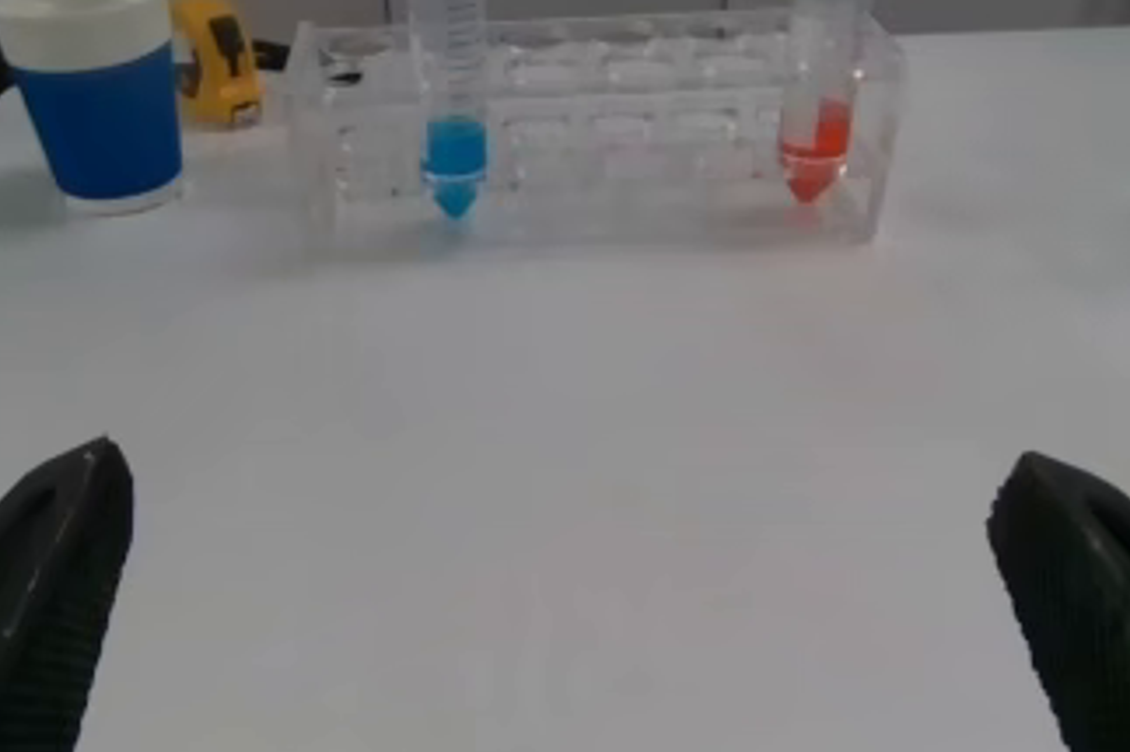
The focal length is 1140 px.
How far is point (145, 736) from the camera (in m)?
0.288
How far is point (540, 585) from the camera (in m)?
0.322
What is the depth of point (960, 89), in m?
0.578
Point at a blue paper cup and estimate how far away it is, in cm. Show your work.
Location: (75, 15)
Edge pixels: (21, 93), (174, 82)
Span in pixels = √((174 - 21)² + (93 - 82)²) = 153 px
Physical span ≈ 6.4 cm
Distance = focal length × physical span / span in pixels = 1140 × 6.4 / 153 = 47.7 cm
